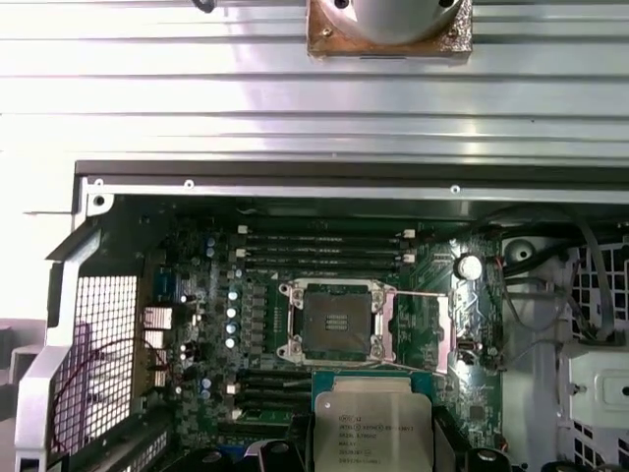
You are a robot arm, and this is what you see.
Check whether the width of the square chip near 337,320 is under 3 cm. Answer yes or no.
no
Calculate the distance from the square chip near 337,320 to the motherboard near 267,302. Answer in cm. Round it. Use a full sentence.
A straight line from the square chip near 337,320 to the motherboard near 267,302 would be 6 cm long.
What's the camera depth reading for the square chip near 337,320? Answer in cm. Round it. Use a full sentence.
From the lens, the square chip near 337,320 is about 34 cm away.
